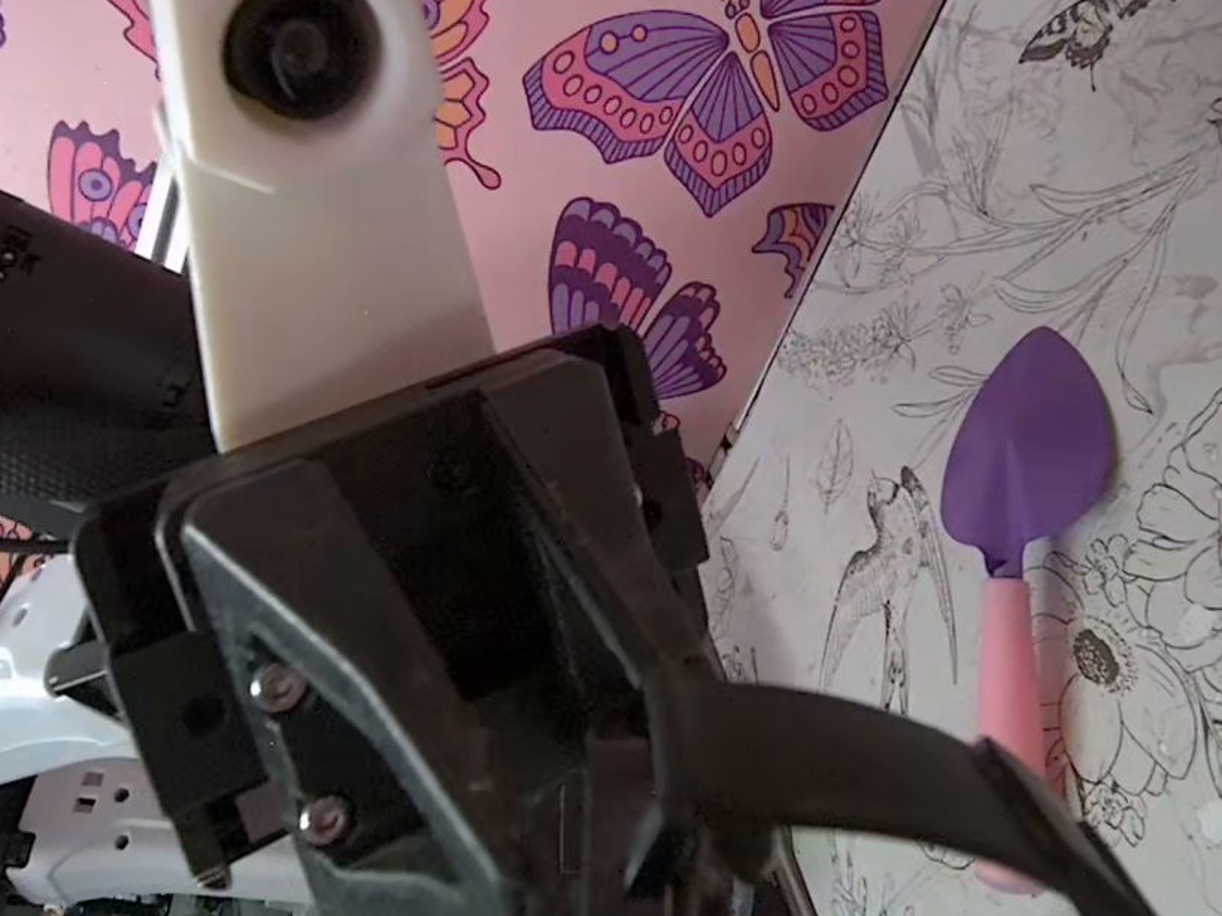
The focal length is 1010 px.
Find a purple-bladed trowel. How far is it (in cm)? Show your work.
Pixel: (1033, 457)
Endpoints: (979, 693), (1060, 335)
Apparent span = sqrt((1060 - 979)**2 + (693 - 335)**2) = 367 px
Actual span ~ 14.6 cm
Distance from the camera = focal length * actual span / apparent span = 1010 * 14.6 / 367 = 40.2 cm
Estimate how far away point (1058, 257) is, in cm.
44.8
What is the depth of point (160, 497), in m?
0.158
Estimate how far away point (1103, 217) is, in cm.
43.1
